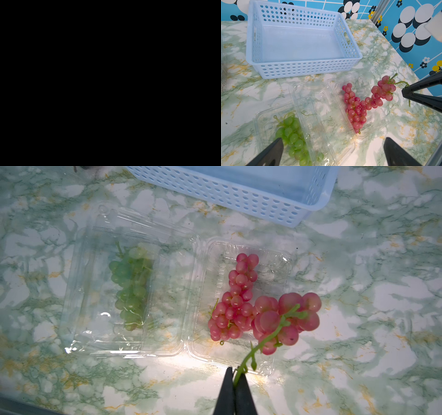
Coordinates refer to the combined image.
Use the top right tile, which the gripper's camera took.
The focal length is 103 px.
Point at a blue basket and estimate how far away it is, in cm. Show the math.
Position in the image: (300, 69)
Edges: (246, 38), (357, 44)
Span in pixels = √((357 − 246)² + (44 − 38)²) = 111 px
Actual span ≈ 34.7 cm
Depth = focal length × actual span ÷ span in pixels = 103 × 34.7 ÷ 111 = 32.2 cm
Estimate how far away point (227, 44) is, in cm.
33.0
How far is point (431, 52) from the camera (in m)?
0.545
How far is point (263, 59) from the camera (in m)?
0.344
